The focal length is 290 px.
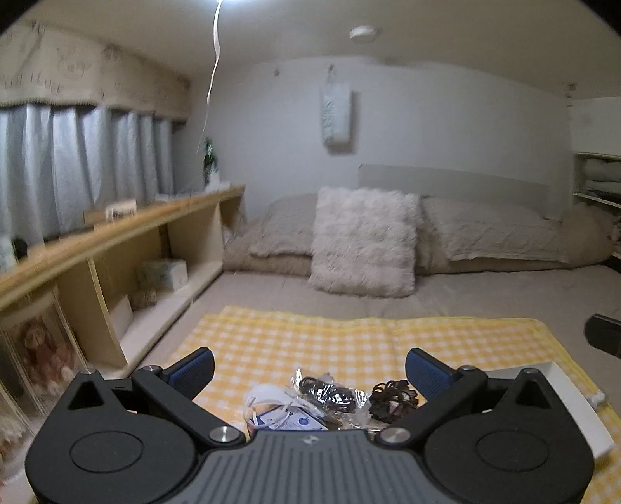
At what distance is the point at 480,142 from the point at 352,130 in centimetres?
68.0

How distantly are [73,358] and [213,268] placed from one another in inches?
27.80

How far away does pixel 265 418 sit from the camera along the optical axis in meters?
0.40

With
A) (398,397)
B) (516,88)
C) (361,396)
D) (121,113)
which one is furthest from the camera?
(516,88)

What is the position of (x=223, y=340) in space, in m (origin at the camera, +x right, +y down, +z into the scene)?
(-0.216, 0.143, 0.693)

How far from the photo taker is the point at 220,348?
0.66m

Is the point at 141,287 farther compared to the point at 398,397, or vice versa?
the point at 141,287

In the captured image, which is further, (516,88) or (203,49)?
(516,88)

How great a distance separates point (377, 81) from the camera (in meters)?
1.12

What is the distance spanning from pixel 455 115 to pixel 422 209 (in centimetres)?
55.4

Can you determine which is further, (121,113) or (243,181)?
(243,181)

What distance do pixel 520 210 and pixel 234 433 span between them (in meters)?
1.61

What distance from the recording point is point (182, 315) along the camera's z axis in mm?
796

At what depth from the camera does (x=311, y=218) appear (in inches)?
43.31

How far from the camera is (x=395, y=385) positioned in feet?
1.54

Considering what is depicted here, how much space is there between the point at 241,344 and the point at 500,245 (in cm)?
105.6

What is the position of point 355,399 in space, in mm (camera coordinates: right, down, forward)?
(82, 211, 491)

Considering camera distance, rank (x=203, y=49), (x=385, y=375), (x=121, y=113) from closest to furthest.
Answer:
1. (x=385, y=375)
2. (x=121, y=113)
3. (x=203, y=49)

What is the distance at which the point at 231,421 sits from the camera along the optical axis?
0.45 meters

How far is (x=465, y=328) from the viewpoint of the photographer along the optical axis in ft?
2.30

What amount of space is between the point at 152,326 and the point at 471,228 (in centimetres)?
119.4

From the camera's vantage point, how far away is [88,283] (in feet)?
1.43

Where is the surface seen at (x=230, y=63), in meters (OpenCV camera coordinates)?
(-0.387, -1.067, 1.070)
